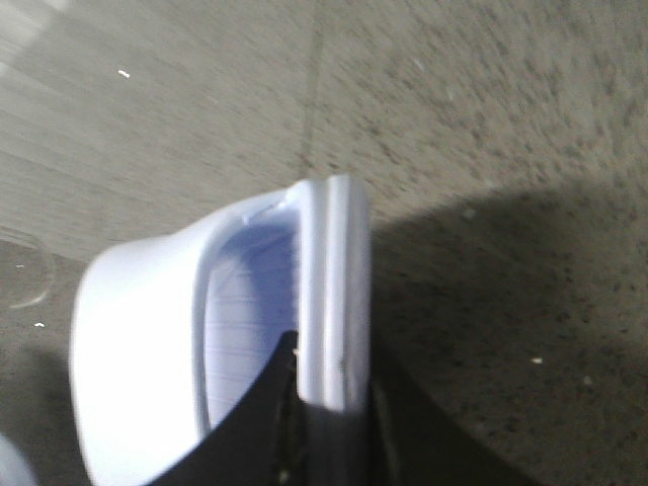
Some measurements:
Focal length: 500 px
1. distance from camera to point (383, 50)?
Close to 24.8 centimeters.
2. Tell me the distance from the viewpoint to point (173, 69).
Point (173, 69) sits about 40.8 centimeters away.
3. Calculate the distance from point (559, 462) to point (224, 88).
They're about 29.1 centimeters apart.
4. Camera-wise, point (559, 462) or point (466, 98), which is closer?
Pretty sure it's point (559, 462).
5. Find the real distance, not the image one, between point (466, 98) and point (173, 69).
That's roughly 28.1 centimeters.
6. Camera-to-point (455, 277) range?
About 18.4 centimeters.
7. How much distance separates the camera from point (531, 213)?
17.3 centimeters, roughly.
